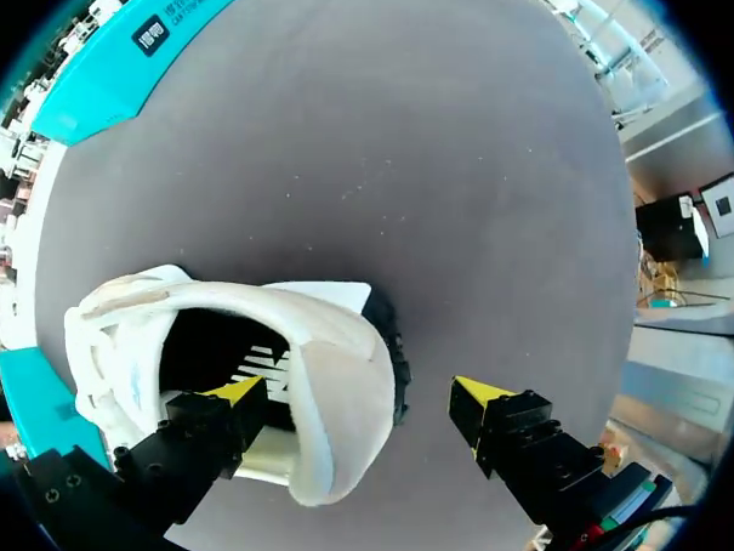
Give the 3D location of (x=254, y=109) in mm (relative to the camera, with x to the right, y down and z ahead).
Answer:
(-98, -148, 177)

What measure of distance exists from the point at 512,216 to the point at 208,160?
0.254m

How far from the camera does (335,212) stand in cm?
17.1

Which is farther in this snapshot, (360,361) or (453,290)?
(453,290)

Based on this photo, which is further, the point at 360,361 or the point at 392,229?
the point at 392,229

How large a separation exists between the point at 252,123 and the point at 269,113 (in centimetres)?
1.7

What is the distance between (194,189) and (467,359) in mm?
253

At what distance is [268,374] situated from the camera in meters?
0.123

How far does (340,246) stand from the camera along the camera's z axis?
0.558ft

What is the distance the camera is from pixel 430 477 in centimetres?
15.9

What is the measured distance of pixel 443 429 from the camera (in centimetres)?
16.2

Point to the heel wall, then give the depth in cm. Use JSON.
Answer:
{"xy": [336, 388], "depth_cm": 5.9}

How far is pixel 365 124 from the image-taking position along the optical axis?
17.7cm

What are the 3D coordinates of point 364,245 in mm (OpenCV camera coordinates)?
(-2, -20, 170)

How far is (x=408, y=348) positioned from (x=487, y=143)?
0.176 m

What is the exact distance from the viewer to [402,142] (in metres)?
0.176

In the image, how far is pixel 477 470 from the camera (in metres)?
0.160

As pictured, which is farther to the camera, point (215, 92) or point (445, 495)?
point (215, 92)
